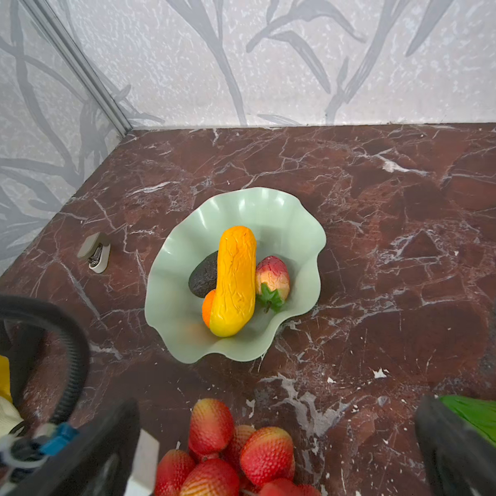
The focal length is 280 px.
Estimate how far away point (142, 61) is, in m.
0.624
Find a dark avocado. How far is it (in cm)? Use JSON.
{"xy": [203, 276], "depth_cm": 35.2}
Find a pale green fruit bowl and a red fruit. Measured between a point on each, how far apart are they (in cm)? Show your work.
Pale green fruit bowl: pixel (289, 233), depth ≈ 37.4 cm
Red fruit: pixel (266, 453), depth ≈ 22.9 cm
Gap in the image plane ≈ 17.8 cm
Depth gap = 37.4 - 22.9 = 14.5 cm
Distance = √(gap in the image plane² + depth gap²) = √(17.8² + 14.5²) = 23.0 cm
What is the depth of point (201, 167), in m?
0.571
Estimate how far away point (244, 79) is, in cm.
56.7
